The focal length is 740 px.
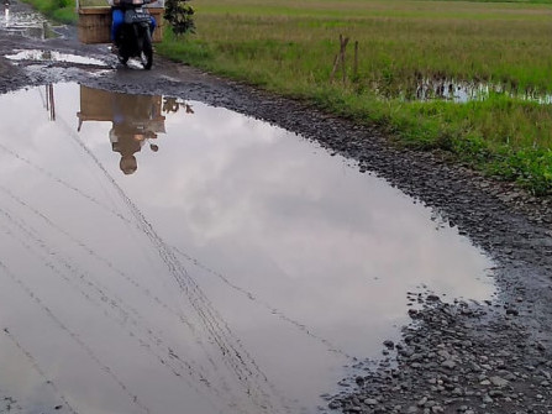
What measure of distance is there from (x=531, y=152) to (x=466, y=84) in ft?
19.3

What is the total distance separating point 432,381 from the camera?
323 centimetres

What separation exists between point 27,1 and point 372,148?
3049 cm

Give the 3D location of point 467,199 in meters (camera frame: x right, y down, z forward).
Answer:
(1.53, -0.06, 5.86)

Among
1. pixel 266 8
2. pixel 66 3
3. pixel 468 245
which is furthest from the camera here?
pixel 266 8

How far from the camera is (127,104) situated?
9394 millimetres

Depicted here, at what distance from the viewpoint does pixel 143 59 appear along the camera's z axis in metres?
12.3

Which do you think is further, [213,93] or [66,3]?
[66,3]

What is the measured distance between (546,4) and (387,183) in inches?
2195

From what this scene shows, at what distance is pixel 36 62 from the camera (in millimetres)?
12879

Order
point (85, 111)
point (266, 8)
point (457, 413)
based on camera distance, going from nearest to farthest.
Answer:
point (457, 413) < point (85, 111) < point (266, 8)

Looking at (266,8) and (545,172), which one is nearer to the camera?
(545,172)

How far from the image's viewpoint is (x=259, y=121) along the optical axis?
8.69 m

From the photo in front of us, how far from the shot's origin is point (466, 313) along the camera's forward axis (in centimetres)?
392

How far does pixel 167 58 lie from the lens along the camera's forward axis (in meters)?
14.0

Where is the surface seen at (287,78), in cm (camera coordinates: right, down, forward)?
(17, -195, 1114)

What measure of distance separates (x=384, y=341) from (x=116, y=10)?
9.38m

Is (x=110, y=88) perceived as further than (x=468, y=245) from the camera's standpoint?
Yes

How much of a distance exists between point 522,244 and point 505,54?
1132cm

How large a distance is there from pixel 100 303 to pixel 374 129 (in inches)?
196

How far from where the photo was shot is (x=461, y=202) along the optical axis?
19.1ft

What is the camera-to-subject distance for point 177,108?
9.33m

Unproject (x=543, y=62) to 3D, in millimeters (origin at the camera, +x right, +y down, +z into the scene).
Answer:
(5200, -2802, 14084)
